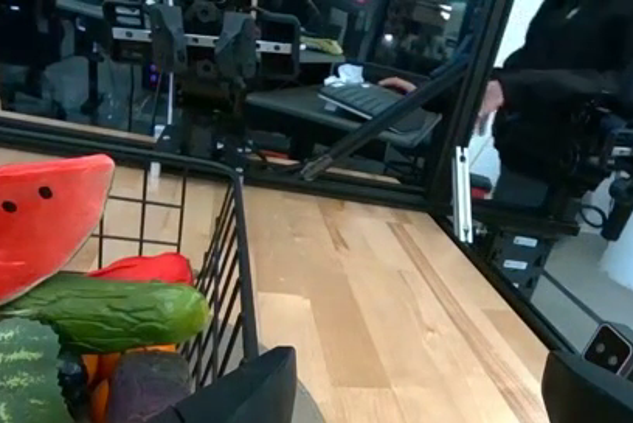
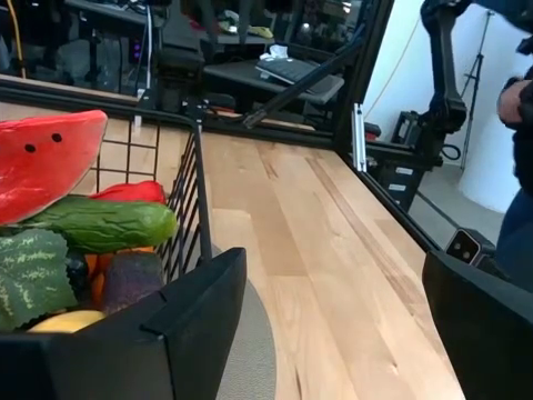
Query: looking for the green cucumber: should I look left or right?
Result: Left
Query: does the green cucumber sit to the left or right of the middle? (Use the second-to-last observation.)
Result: Left
